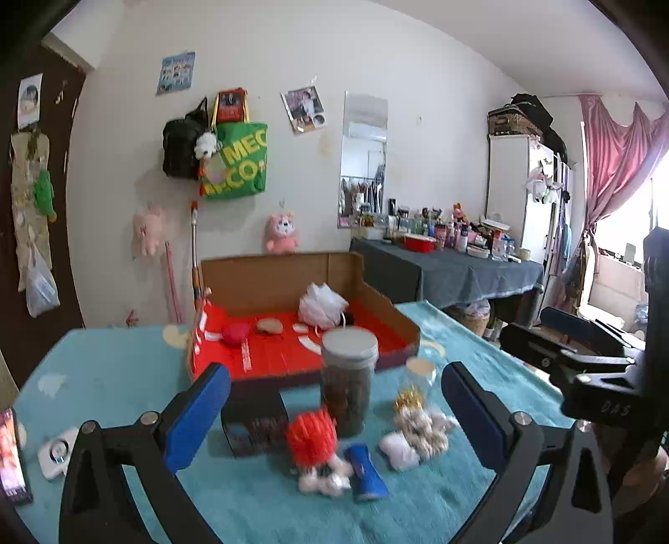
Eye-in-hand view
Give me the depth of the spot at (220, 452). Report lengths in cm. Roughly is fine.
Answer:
23
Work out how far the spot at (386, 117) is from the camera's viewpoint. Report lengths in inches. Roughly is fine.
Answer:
53
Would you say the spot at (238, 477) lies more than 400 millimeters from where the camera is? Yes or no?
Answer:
no
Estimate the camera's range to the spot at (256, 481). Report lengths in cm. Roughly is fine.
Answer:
20
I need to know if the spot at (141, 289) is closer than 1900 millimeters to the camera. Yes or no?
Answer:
yes
